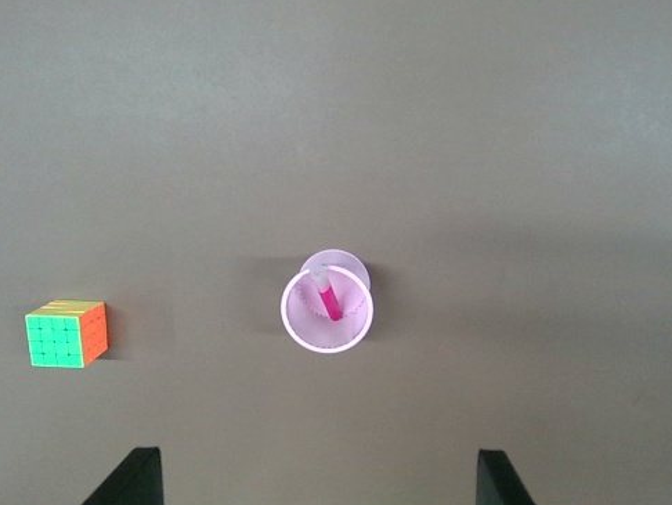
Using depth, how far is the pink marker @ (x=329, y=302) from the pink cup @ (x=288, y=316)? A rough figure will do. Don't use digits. Seventy-two millimetres
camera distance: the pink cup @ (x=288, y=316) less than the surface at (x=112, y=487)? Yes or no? No
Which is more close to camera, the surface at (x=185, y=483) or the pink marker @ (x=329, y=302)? The pink marker @ (x=329, y=302)
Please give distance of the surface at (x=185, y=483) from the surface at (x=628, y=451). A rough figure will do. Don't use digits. Five hundred sixty-two millimetres
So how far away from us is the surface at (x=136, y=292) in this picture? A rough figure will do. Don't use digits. Six hundred forty-two millimetres
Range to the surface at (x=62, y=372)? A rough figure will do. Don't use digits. Six hundred sixty-nine millimetres
